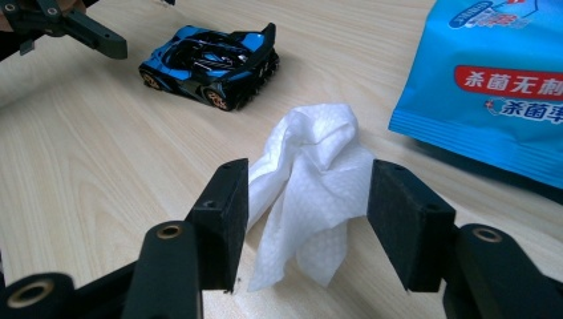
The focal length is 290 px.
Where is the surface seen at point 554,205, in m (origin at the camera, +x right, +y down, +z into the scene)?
(0.120, 0.020, 0.126)

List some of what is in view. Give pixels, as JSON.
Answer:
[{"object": "wipe", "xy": [312, 166]}]

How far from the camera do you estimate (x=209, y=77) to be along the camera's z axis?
0.21 meters

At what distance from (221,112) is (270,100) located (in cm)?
4.1

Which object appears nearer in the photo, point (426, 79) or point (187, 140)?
point (426, 79)

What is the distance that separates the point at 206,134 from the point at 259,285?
0.12 m

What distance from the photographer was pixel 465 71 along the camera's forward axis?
0.392 feet

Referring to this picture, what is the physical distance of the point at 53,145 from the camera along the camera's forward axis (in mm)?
267

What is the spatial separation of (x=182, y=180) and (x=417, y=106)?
0.15 m

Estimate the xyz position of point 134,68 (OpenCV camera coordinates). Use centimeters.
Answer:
(-15.9, -9.9, 31.2)

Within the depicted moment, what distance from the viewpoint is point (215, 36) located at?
0.784ft

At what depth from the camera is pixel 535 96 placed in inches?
4.27

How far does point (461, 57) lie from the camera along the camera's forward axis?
11.8cm

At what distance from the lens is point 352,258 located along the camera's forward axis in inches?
5.38

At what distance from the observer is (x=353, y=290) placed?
0.422ft

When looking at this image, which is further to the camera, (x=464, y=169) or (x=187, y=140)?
(x=187, y=140)

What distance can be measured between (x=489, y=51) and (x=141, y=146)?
229mm

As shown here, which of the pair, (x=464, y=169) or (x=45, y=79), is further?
(x=45, y=79)
